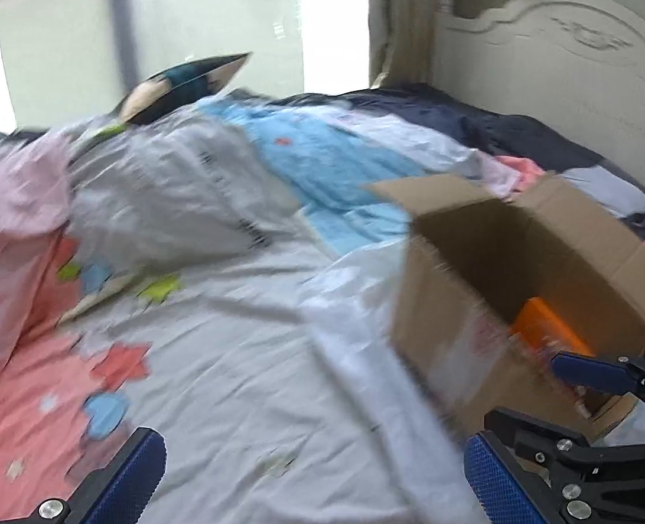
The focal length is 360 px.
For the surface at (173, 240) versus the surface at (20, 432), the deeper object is the surface at (173, 240).
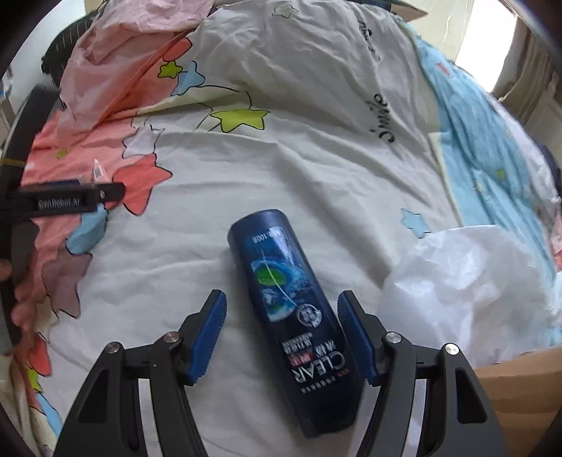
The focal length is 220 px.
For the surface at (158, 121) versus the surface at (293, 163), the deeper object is the surface at (158, 121).
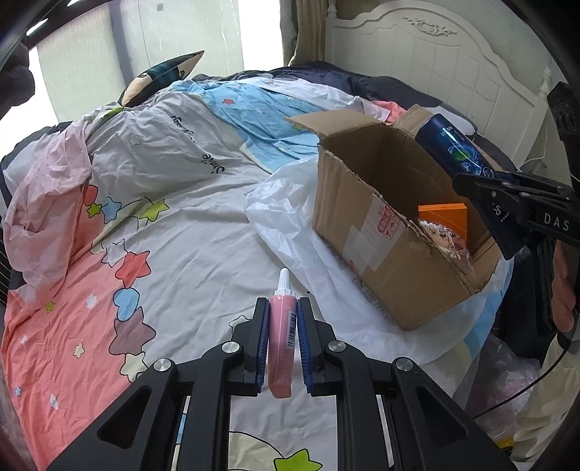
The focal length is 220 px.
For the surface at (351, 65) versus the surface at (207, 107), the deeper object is the surface at (351, 65).
